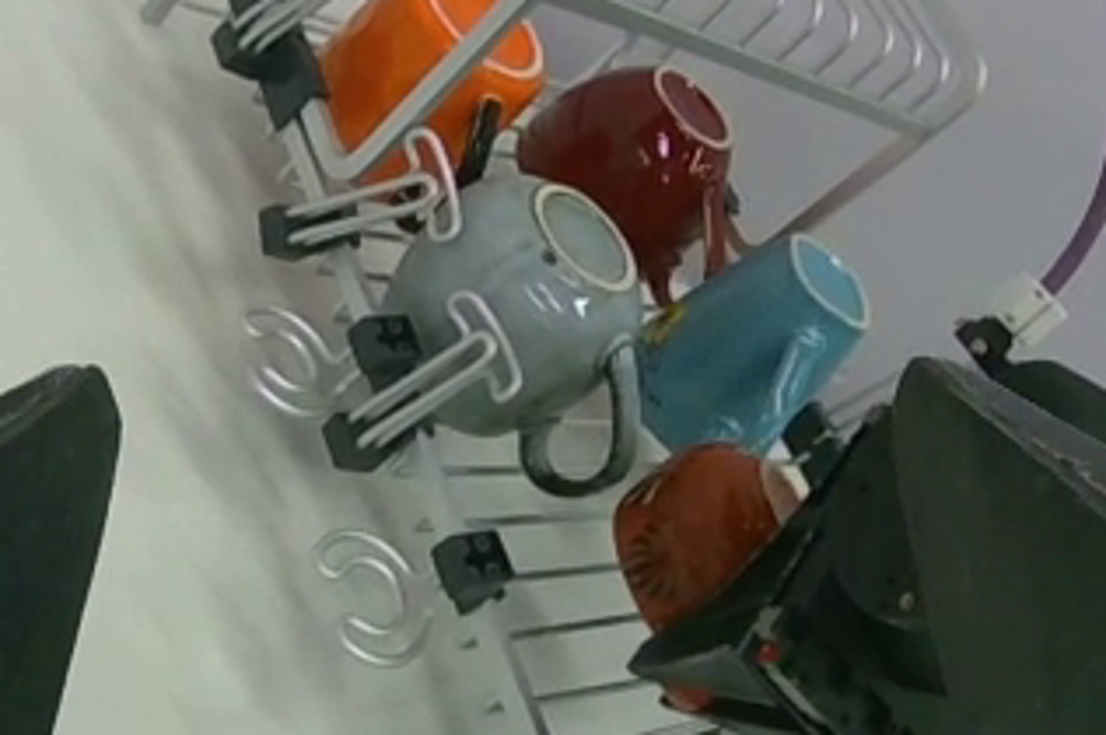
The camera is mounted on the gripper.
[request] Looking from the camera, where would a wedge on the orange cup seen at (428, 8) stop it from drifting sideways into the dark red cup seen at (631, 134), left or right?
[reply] right
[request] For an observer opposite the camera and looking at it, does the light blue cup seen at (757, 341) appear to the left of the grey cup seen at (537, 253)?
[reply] yes
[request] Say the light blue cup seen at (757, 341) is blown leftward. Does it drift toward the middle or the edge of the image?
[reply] the middle
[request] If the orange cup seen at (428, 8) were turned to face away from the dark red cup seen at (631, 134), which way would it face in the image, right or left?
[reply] left
